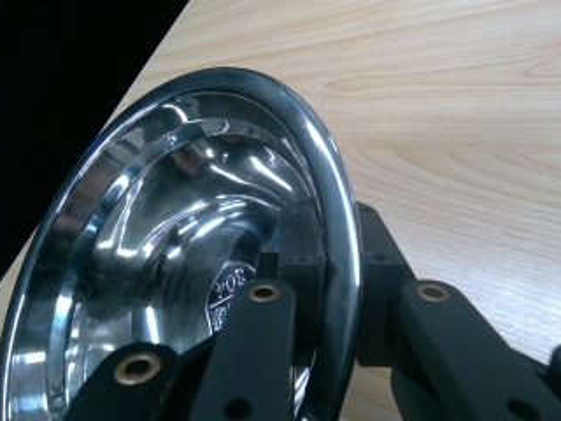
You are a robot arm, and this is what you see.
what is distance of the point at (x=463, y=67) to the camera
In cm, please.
21.3 cm
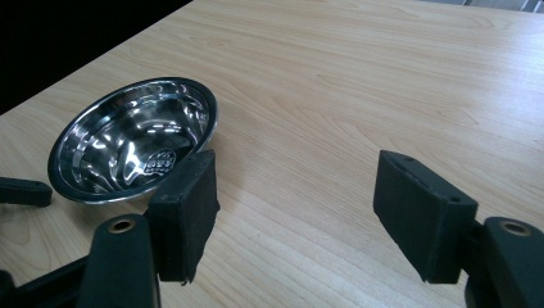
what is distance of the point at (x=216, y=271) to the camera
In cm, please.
18.5 cm
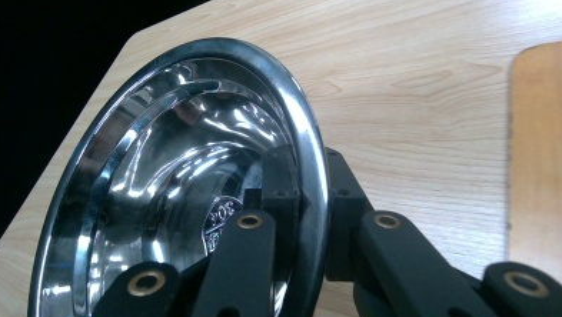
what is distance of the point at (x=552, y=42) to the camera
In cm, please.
17.6 cm
